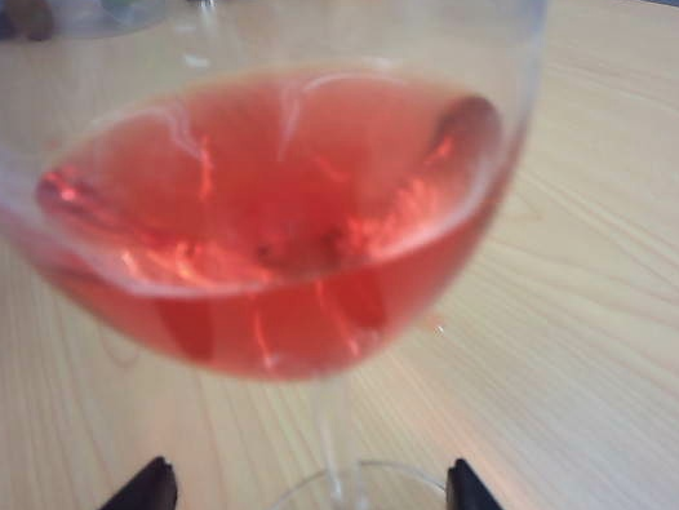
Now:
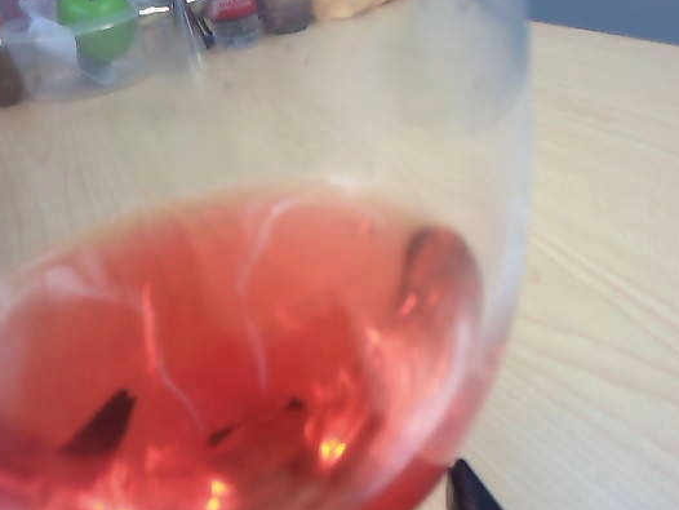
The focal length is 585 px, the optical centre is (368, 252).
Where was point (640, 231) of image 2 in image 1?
[640, 177]
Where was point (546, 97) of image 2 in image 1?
[553, 53]
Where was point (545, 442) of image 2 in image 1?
[542, 355]
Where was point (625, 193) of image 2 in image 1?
[626, 142]
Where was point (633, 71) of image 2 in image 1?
[639, 31]
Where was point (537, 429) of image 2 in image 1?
[536, 344]
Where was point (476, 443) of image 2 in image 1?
[477, 352]
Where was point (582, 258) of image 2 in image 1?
[583, 200]
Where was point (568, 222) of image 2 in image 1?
[571, 168]
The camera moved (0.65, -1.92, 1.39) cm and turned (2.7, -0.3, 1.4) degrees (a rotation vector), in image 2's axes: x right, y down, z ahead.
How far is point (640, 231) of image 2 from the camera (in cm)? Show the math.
Match in image 1: (640, 177)
Lens distortion: small
Corrected for the turn = (640, 177) rotated by (-2.7, 0.3, -1.4) degrees = (641, 198)
Parallax in y = 198 - 231 = -33 px
Pixels from centre = 198 - 252 = -54 px
Depth = (focal length · move down - pixels from centre · move ahead) / parallax = (585 · (-1.92) - (-54) · 1.39) / (-33) = (-1123.2 - (-75.06)) / (-33) = -1048.14 / (-33) = 31.8 cm
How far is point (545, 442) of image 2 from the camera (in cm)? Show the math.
Match in image 1: (542, 355)
Lens distortion: small
Corrected for the turn = (542, 355) rotated by (-2.7, 0.3, -1.4) degrees = (550, 379)
Parallax in y = 379 - 442 = -63 px
Pixels from centre = 379 - 252 = 127 px
Depth = (focal length · move down - pixels from centre · move ahead) / parallax = (585 · (-1.92) - 127 · 1.39) / (-63) = (-1123.2 - 176.53) / (-63) = -1299.73 / (-63) = 20.6 cm
